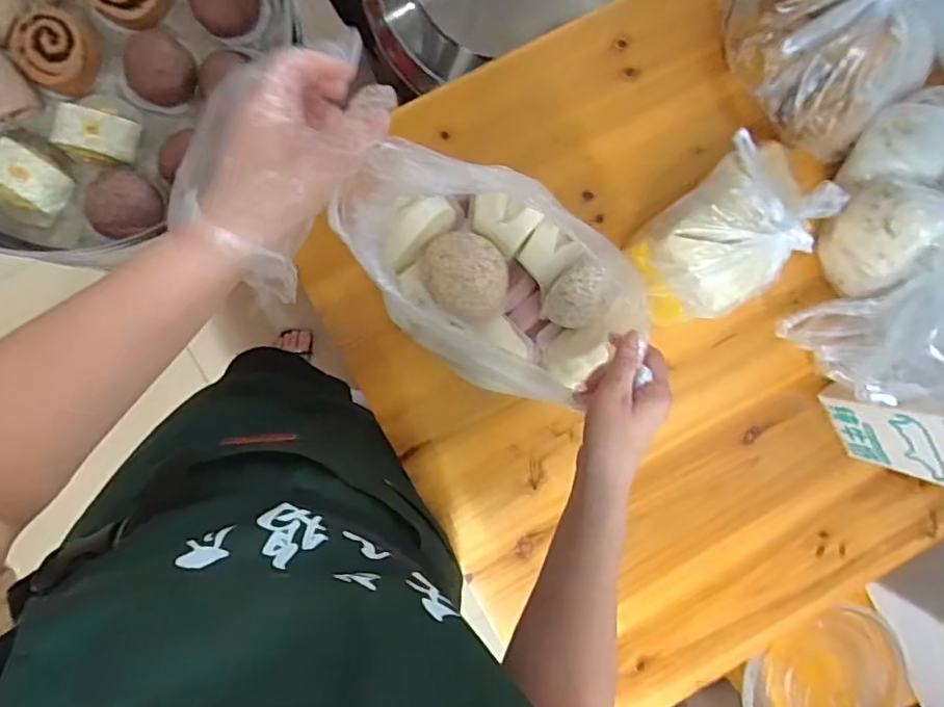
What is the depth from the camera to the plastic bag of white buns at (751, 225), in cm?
59.1
